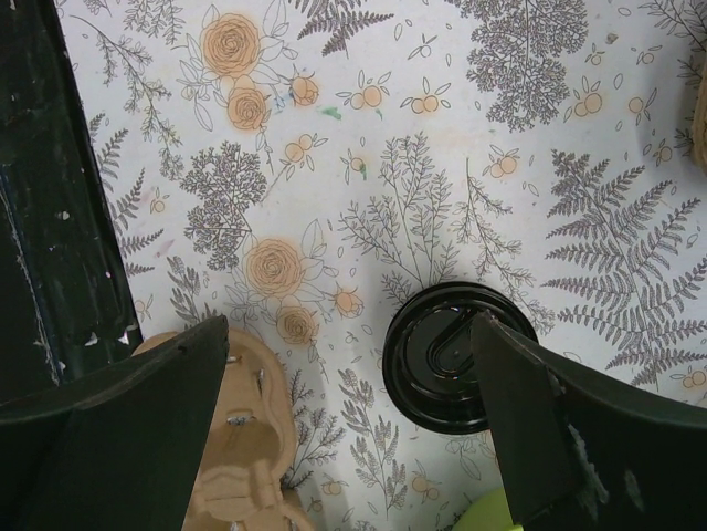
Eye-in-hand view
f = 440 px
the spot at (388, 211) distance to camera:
280 mm
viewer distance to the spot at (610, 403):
76 mm
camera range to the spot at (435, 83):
267 mm
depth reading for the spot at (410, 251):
281 mm
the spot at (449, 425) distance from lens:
257 mm
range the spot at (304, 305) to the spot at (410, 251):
80 mm
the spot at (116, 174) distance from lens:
300 mm
